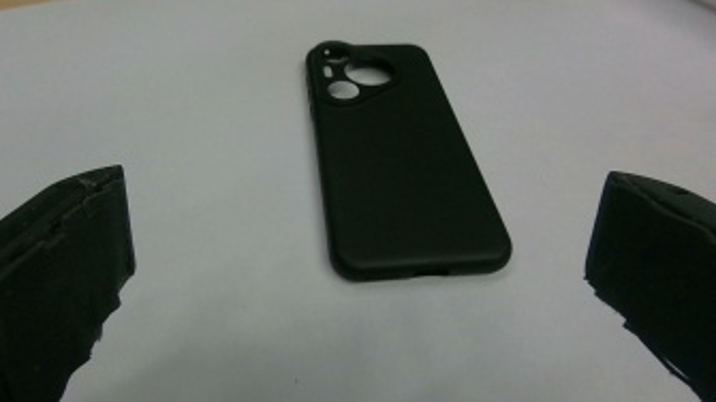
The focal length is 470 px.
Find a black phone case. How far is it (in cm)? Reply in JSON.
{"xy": [415, 225], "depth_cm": 20.0}
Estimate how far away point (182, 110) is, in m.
0.262
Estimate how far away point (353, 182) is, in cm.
21.5
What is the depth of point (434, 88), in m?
0.265
